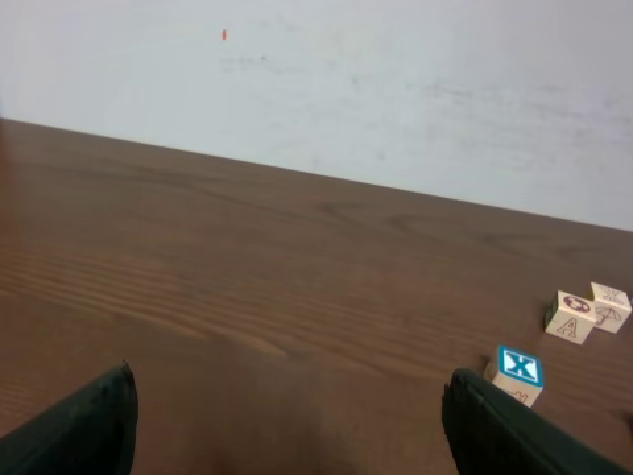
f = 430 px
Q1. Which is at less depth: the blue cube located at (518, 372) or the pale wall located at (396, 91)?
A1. blue cube

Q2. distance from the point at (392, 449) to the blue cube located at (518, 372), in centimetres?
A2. 10.4

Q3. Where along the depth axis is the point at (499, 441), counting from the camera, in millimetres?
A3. 76

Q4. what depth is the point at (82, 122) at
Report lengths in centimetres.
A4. 62.0

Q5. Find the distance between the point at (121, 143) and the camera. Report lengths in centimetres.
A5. 61.5

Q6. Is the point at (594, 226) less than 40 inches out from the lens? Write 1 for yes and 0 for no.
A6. 1

